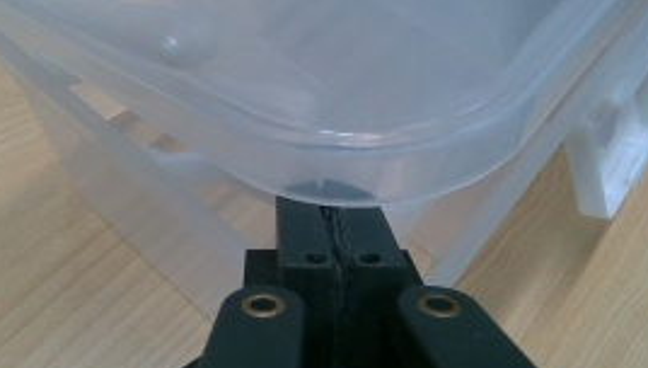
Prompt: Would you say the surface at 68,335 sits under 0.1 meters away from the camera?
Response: No.

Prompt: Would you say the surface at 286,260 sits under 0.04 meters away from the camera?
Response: No.

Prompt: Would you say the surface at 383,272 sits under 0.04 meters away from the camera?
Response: No.

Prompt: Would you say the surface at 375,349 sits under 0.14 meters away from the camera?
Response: Yes.

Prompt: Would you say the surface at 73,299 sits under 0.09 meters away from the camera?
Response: No.

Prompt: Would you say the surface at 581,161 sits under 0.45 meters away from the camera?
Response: Yes.

